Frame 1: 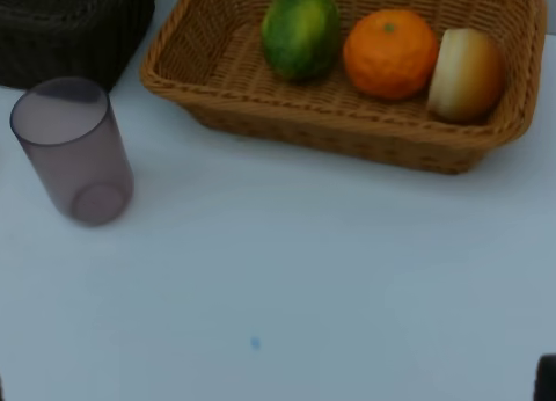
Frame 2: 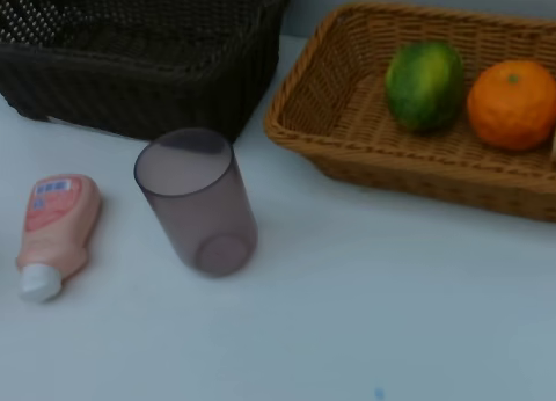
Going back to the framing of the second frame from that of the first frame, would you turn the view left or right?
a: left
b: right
a
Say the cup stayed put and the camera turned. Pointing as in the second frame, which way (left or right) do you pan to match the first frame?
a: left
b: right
b
